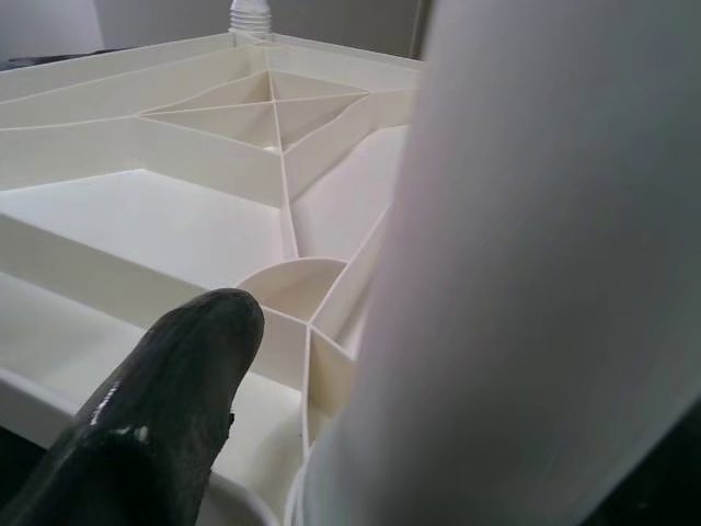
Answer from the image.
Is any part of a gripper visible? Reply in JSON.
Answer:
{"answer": "yes"}
Which lies at a shorter distance from the camera: the spot at column 148, row 144 or the spot at column 257, row 39?
Answer:
The spot at column 148, row 144
how far the spot at column 130, row 384 from the thick white leg at column 526, row 273
Answer:
Approx. 53 millimeters
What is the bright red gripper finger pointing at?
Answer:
The gripper finger is black, not red, and it points toward the ribbed off-white plastic piece.
Please report the distance between the lens and the thick white leg at column 526, row 273.
Answer:
Approx. 43 millimeters
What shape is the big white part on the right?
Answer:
Roughly cylindrical, like a thick tube
